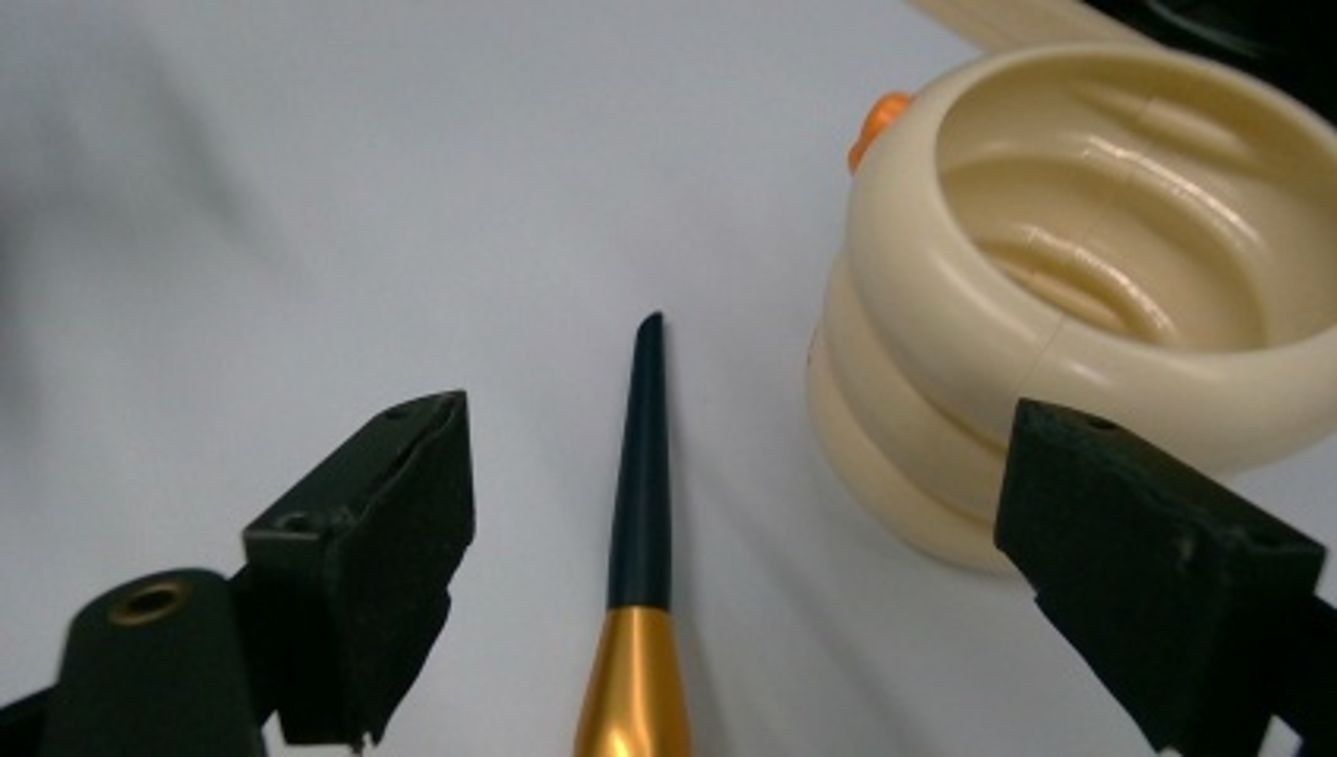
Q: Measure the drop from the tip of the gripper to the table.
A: 90mm.
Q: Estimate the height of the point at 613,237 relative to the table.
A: 0mm.
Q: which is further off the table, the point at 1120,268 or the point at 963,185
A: The point at 963,185.
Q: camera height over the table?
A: 192mm.
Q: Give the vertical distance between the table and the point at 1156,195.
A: 62mm.
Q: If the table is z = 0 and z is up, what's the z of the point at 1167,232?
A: 56mm.
